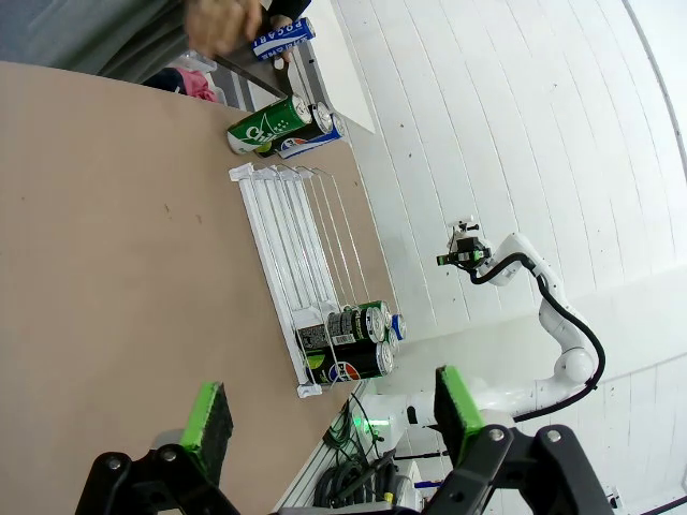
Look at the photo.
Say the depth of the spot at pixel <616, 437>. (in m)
1.541 metres
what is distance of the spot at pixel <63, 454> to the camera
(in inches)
9.3 inches
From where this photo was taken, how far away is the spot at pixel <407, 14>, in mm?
1502 millimetres
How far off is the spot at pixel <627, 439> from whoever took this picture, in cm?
151.9 centimetres
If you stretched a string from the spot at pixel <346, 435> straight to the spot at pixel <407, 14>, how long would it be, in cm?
170.7 centimetres
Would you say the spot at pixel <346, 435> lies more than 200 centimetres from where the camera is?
no
